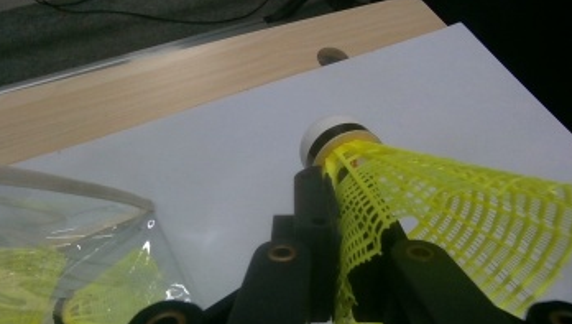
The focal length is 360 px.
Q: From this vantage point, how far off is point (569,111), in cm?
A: Roughly 78.7 cm.
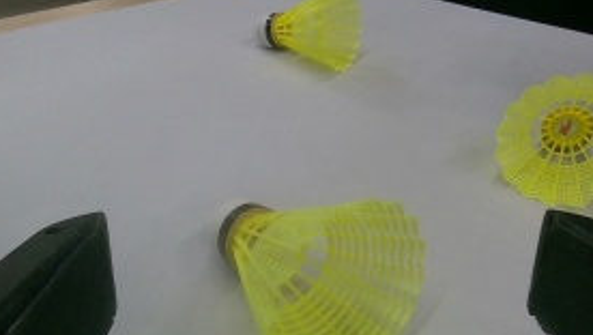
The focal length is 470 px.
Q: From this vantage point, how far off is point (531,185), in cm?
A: Roughly 25.5 cm.
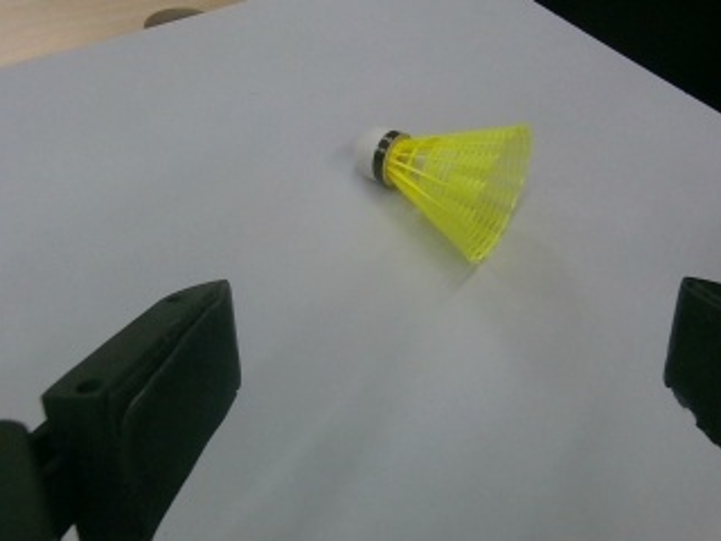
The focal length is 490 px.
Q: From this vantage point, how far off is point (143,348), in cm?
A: Roughly 7.2 cm.
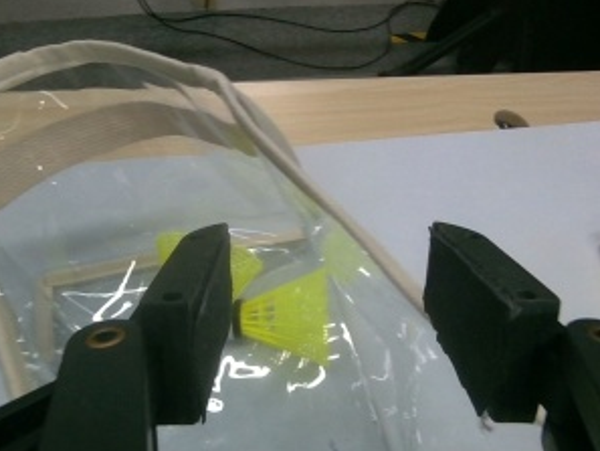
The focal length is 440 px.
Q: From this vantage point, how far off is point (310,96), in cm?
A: Roughly 46.7 cm.
